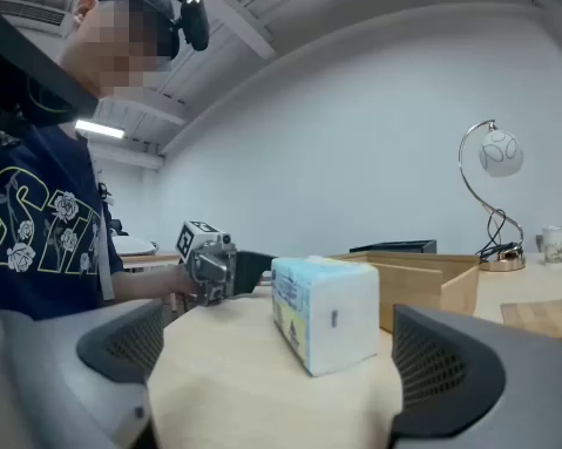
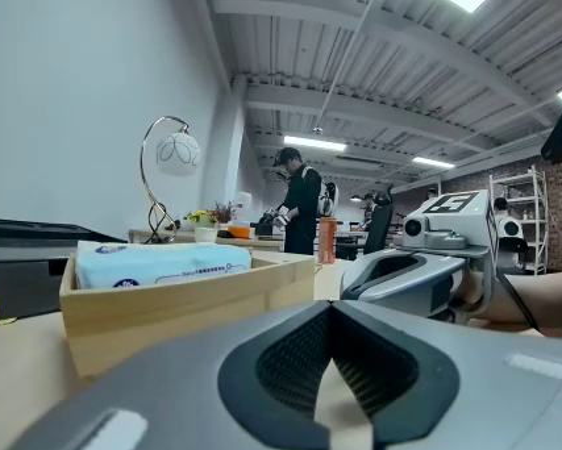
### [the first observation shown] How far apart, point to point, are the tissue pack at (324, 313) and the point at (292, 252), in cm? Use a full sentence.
Between the tissue pack at (324, 313) and the point at (292, 252), the distance is 130.2 cm.

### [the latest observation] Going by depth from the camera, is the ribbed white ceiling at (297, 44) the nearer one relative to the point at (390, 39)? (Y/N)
N

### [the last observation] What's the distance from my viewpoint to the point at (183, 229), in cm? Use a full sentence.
The point at (183, 229) lies at roughly 166.8 cm from the camera.

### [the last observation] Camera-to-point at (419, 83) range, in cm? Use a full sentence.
Along the camera's viewing axis, the point at (419, 83) is 201.7 cm out.

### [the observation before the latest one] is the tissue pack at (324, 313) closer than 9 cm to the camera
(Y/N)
N

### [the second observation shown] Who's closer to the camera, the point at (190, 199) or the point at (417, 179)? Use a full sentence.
Checking the point at (190, 199) against the point at (417, 179), the one with less depth is the point at (190, 199).

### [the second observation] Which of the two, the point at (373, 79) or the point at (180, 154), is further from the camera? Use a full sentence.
In terms of distance to the camera, between the point at (373, 79) and the point at (180, 154) the larger belongs to the point at (373, 79).

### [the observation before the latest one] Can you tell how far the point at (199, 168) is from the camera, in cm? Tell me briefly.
The depth of the point at (199, 168) is 208.9 cm.

